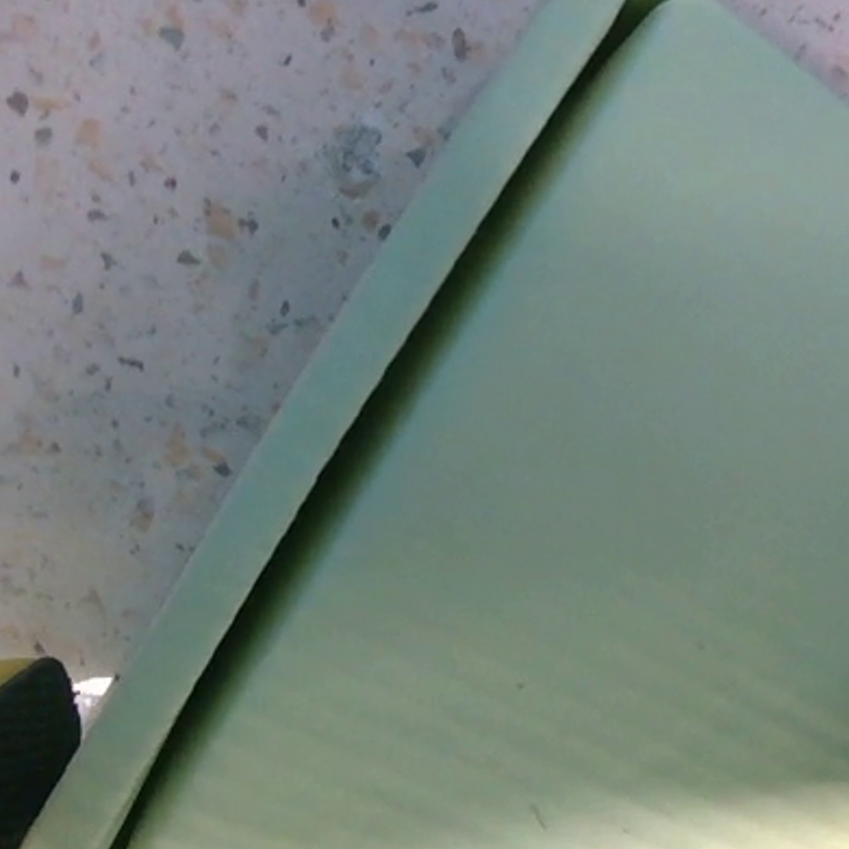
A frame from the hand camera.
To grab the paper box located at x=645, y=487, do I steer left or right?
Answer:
right
